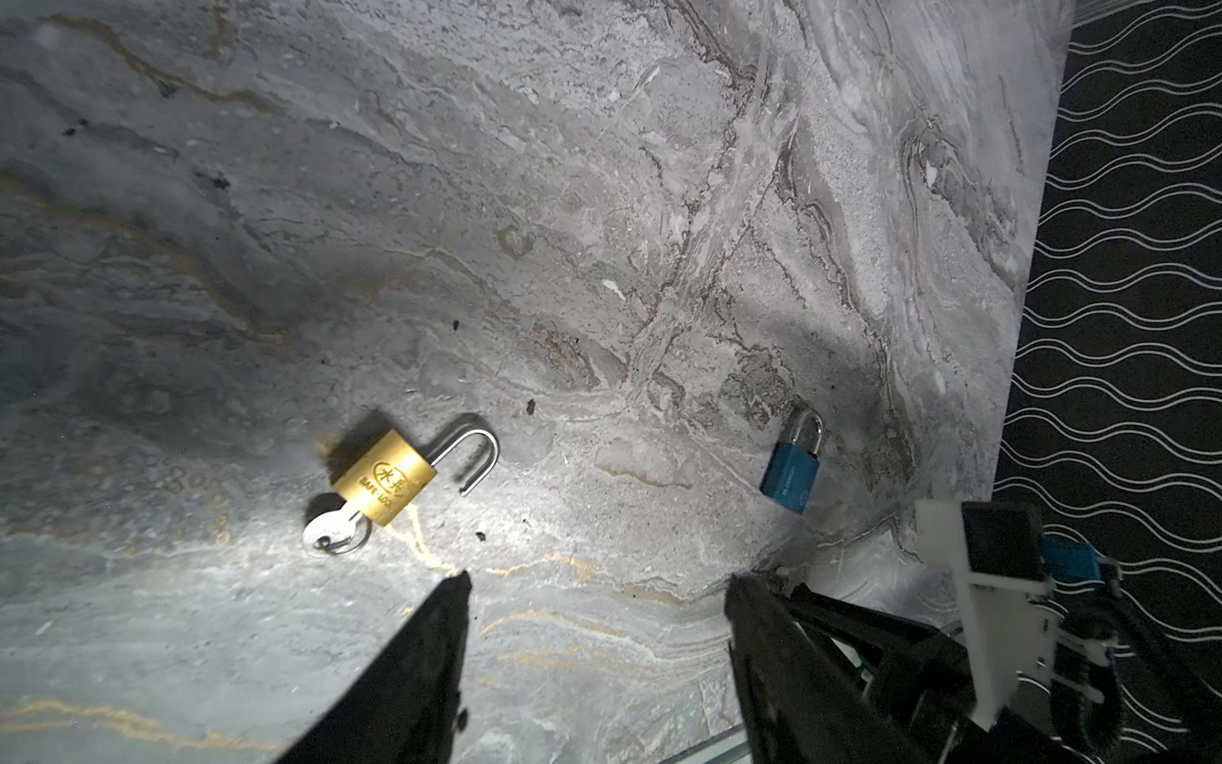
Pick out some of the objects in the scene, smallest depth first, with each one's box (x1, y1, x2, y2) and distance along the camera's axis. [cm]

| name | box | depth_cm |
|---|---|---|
| silver key | [302, 504, 372, 556] | 14.4 |
| brass padlock | [302, 416, 499, 554] | 14.4 |
| blue padlock | [760, 404, 824, 514] | 26.5 |

